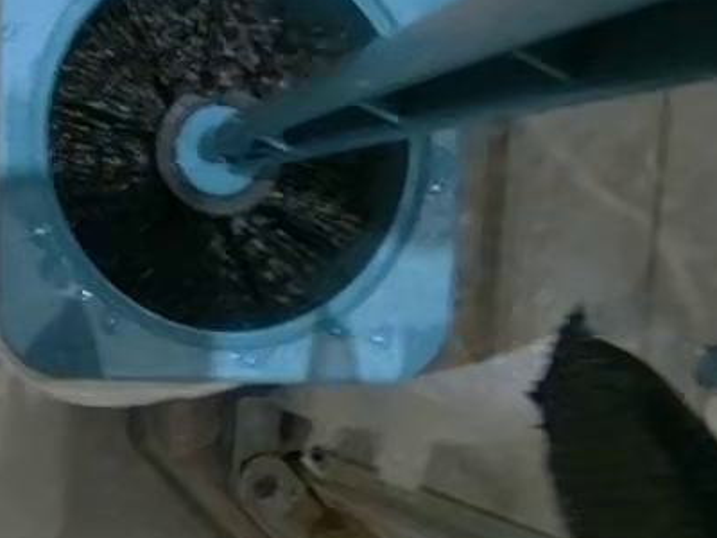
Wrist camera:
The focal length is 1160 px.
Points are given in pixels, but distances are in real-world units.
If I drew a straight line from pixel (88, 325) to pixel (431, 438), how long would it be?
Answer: I'd say 94 mm.
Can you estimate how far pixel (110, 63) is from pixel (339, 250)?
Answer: About 58 mm, straight-line.
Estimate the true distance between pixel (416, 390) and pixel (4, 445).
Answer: It's about 175 mm.
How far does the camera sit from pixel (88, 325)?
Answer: Estimated at 220 mm.
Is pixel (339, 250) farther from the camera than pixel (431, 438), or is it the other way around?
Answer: Pixel (431, 438) lies farther out.
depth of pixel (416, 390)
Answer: About 272 mm from the camera.
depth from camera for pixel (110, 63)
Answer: It's roughly 222 mm from the lens.
